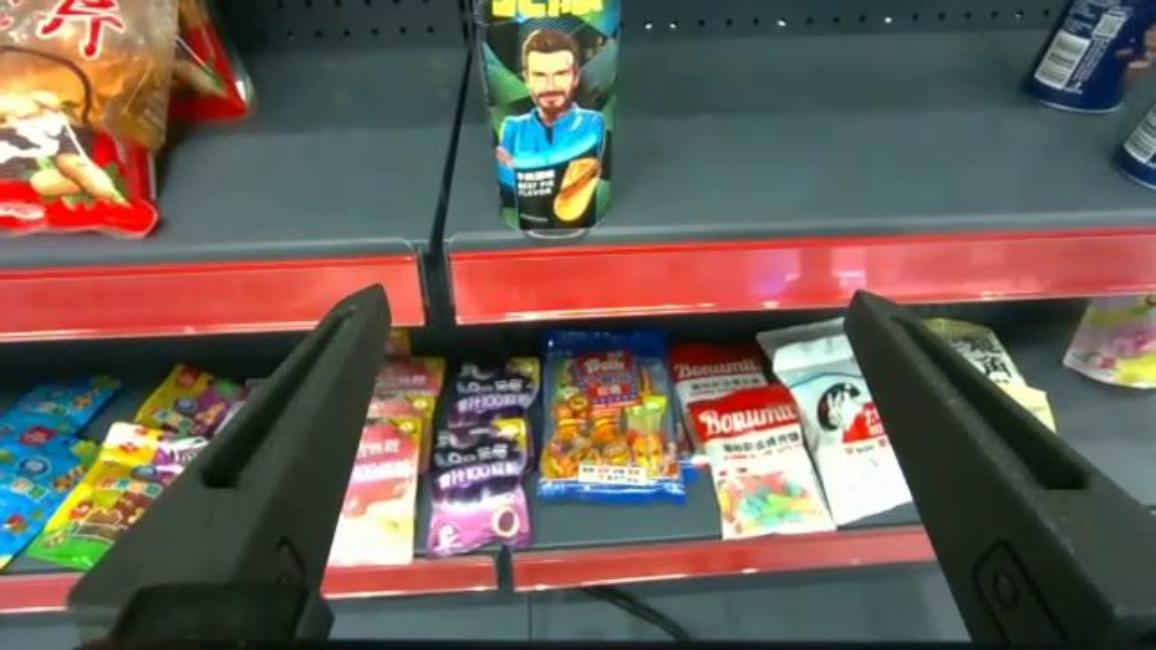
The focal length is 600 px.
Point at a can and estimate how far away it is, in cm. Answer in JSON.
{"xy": [548, 38], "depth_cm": 25.3}
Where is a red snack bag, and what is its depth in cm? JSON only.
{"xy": [210, 80], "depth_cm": 43.7}
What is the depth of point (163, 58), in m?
0.381
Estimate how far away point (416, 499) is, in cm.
67.6
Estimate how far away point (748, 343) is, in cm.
82.0
